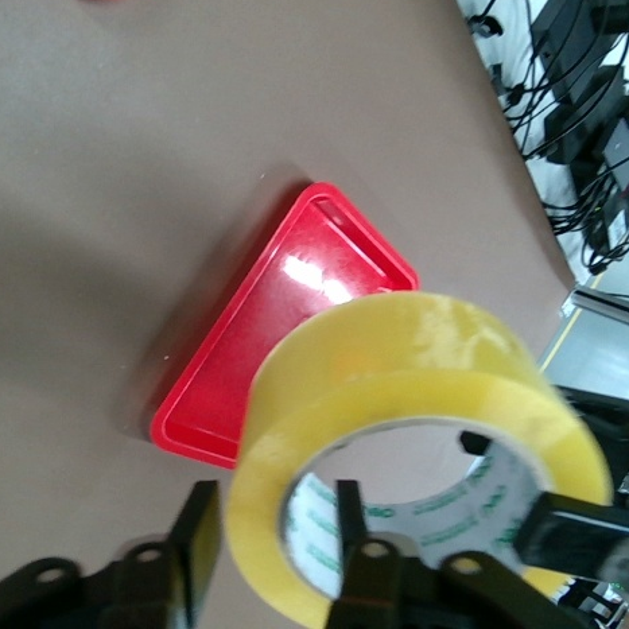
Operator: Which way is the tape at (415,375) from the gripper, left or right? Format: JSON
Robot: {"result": "right"}
